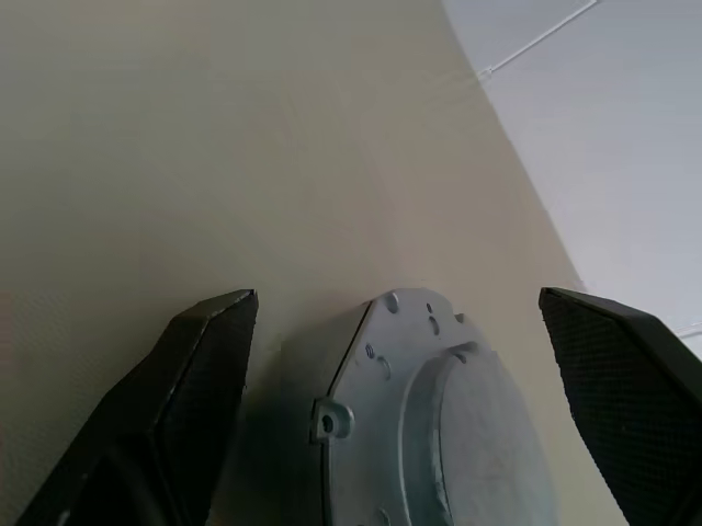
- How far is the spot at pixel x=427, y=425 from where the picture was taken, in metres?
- 0.088 metres.
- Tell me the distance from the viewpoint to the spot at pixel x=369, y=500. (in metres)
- 0.079 metres.
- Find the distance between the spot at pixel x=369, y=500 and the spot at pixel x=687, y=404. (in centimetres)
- 5.3 centimetres.
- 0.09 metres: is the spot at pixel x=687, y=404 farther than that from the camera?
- No.
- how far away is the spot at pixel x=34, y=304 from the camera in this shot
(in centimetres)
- 7.4 centimetres.
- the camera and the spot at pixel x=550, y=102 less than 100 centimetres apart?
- Yes.
